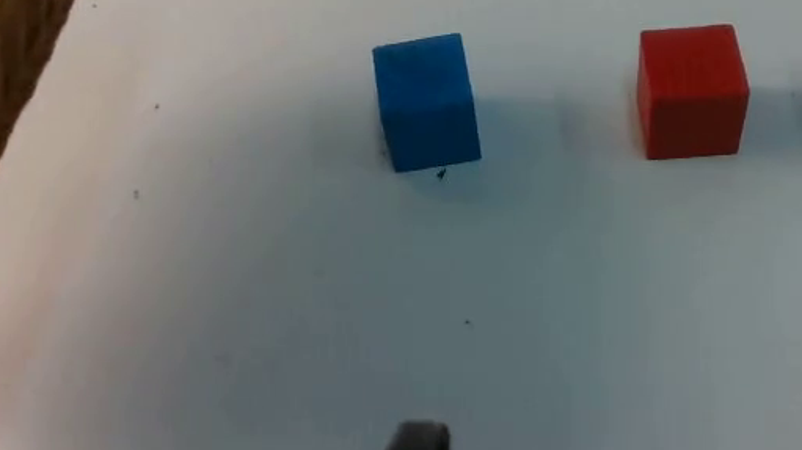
The width of the blue cube @ column 427, row 99 is 48mm.
The object referred to as the blue cube @ column 427, row 99 is roughly 68mm long.
The direct distance between the blue cube @ column 427, row 99 and the red cube @ column 691, row 90 works out to 132mm.
The estimated depth of the red cube @ column 691, row 90 from the camera is 474mm.
